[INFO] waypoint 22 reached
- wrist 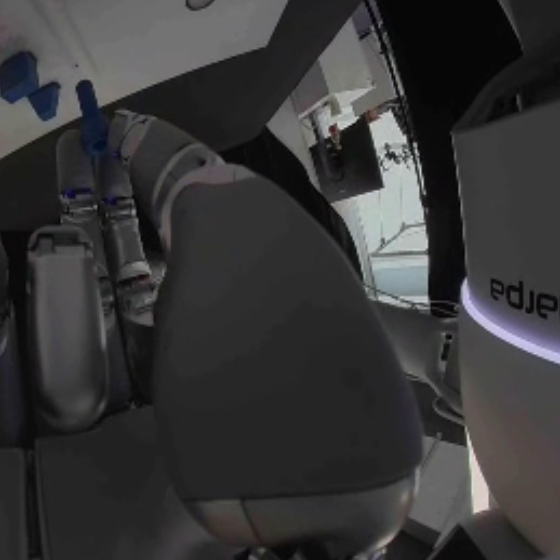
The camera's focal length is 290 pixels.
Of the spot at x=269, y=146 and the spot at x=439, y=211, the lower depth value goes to the spot at x=439, y=211.
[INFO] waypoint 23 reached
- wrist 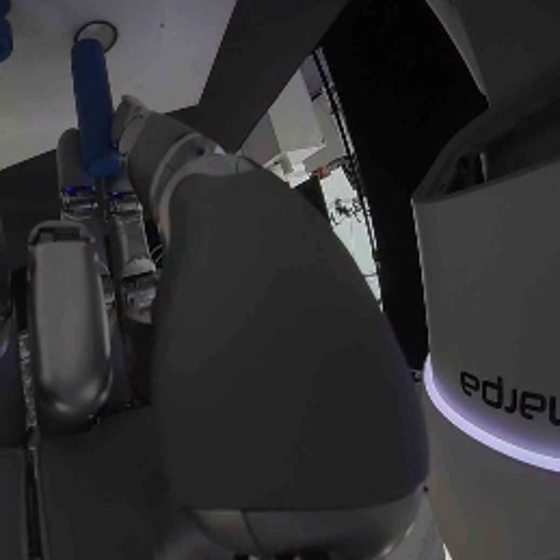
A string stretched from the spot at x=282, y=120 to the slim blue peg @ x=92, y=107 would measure 1.6 m.
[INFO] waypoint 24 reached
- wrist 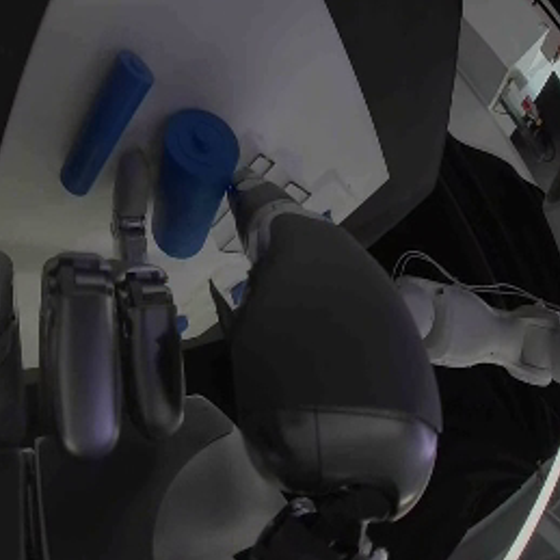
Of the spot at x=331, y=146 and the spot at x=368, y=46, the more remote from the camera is the spot at x=331, y=146.
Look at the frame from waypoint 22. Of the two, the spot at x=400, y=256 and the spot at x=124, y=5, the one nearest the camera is the spot at x=124, y=5.
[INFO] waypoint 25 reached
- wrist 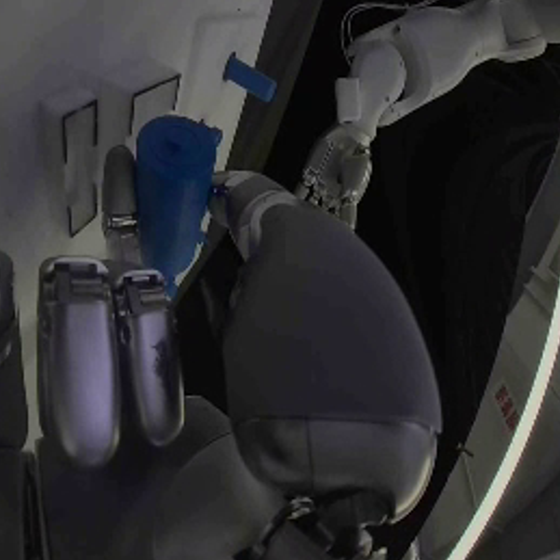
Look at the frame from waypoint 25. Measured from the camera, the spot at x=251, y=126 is 0.4 m away.
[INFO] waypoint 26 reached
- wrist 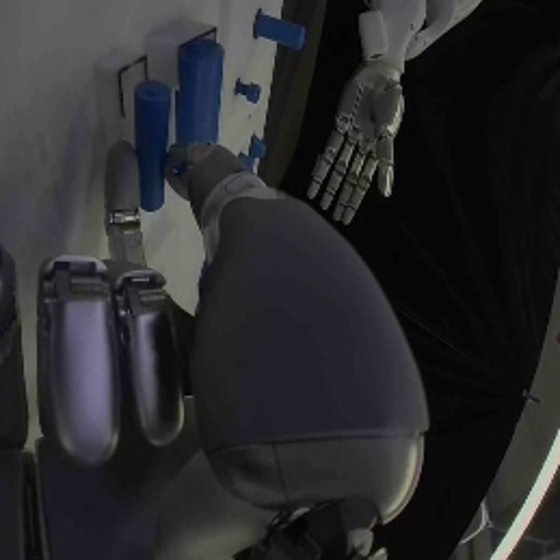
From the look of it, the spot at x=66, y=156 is 0.1 m from the camera.
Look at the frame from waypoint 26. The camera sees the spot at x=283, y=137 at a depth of 0.6 m.
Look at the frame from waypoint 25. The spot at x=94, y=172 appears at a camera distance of 0.1 m.
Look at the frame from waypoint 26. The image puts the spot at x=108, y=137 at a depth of 0.1 m.
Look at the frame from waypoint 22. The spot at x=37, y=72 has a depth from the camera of 0.1 m.
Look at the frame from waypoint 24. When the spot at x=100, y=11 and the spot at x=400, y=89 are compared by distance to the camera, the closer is the spot at x=100, y=11.
